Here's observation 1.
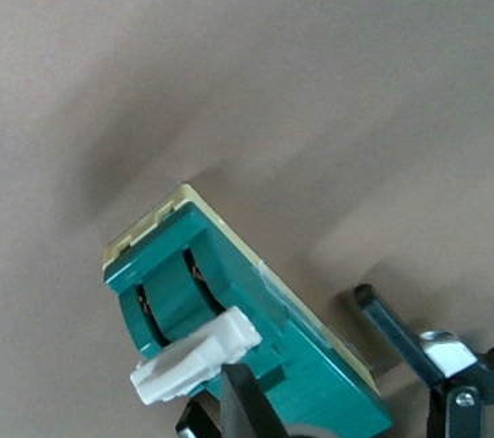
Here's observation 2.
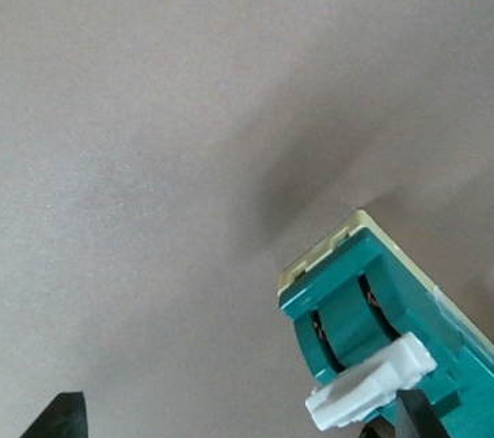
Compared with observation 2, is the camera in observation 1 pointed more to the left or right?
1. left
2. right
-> 2.
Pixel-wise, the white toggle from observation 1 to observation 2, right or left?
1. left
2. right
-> 2.
